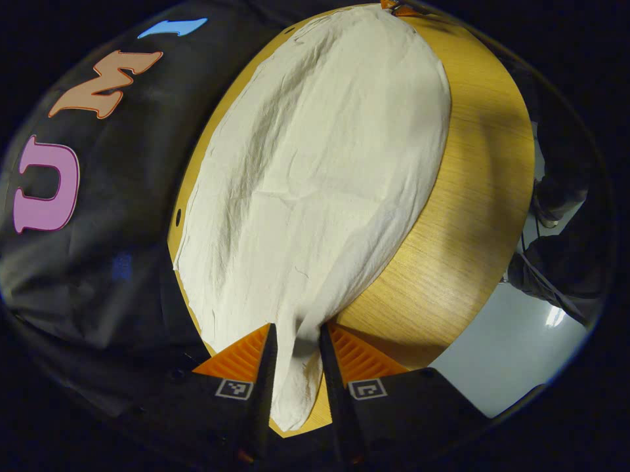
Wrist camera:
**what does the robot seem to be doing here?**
handling or folding a piece of cloth

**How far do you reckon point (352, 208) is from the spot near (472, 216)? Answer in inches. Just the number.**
2.9

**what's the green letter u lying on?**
the u is actually purple, and it's on black fabric

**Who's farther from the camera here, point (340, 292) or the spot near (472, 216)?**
point (340, 292)

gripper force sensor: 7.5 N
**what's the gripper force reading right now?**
7.5 N

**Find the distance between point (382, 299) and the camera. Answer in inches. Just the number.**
4.7

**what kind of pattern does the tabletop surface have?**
a light wood grain

